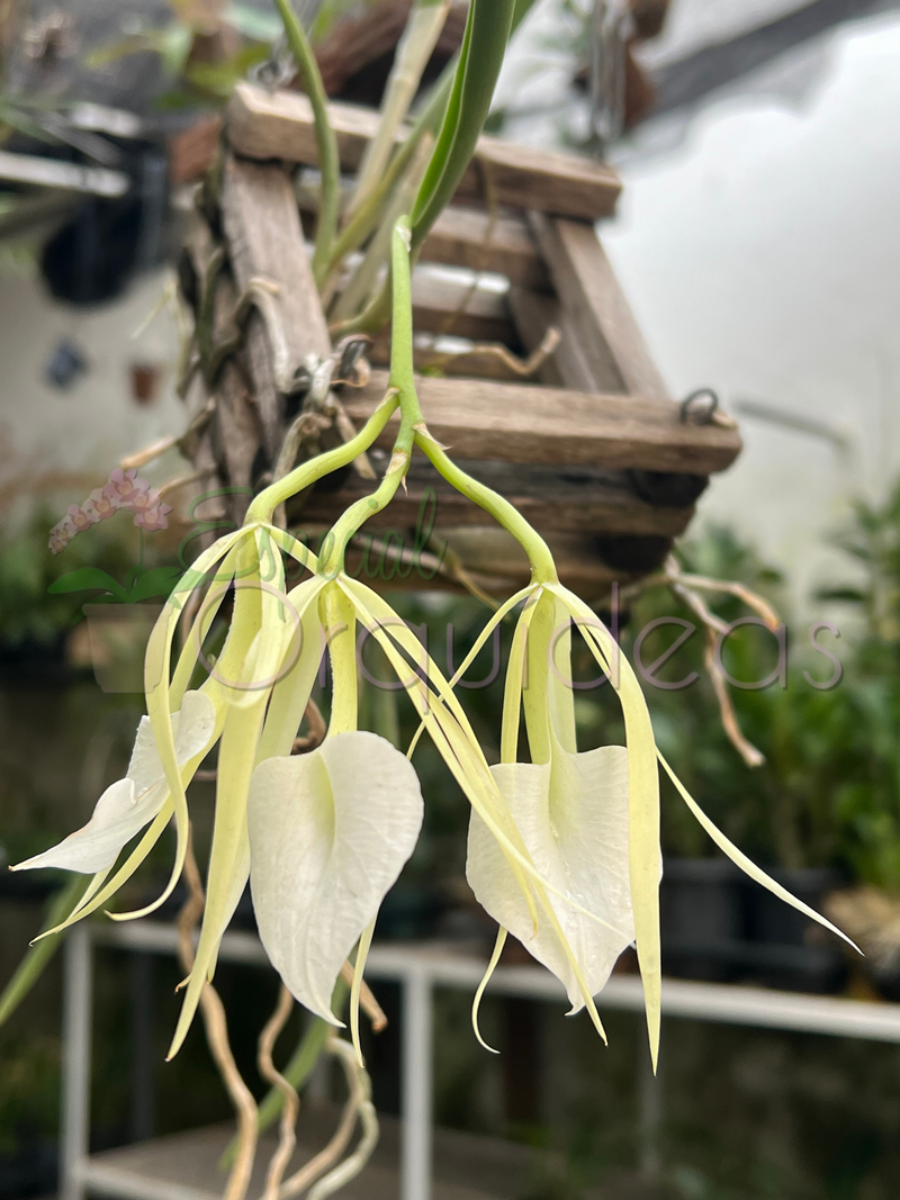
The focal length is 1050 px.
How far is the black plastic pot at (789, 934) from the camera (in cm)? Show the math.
Opposite edges: (796, 869), (796, 992)
Real size ≈ 10.9 cm
Size in pixels = 992 − 869 = 123 px
Distance from the camera = focal length × real size / size in pixels = 1050 × 10.9 / 123 = 93.0 cm
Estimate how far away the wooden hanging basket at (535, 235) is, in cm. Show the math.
Opposite edges: (202, 297), (725, 417)
Real size ≈ 18.3 cm
Size in pixels = √((725 − 202)² + (417 − 297)²) = 537 px
Distance from the camera = focal length × real size / size in pixels = 1050 × 18.3 / 537 = 35.8 cm
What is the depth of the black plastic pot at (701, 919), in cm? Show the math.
Opposite edges: (704, 858), (699, 980)
Real size ≈ 10.9 cm
Size in pixels = √((704 − 699)² + (980 − 858)²) = 122 px
Distance from the camera = focal length × real size / size in pixels = 1050 × 10.9 / 122 = 93.8 cm
